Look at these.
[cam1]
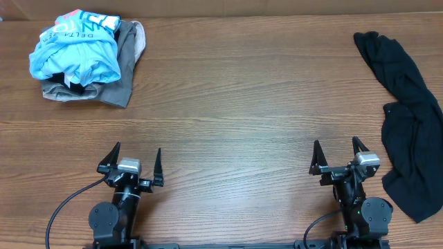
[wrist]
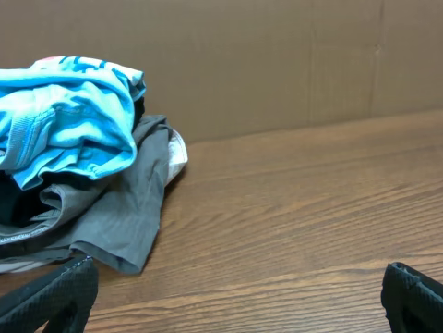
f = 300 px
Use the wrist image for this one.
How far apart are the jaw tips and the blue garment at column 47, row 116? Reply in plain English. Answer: The distance separating the blue garment at column 47, row 116 from the fingertips is 24.9cm.
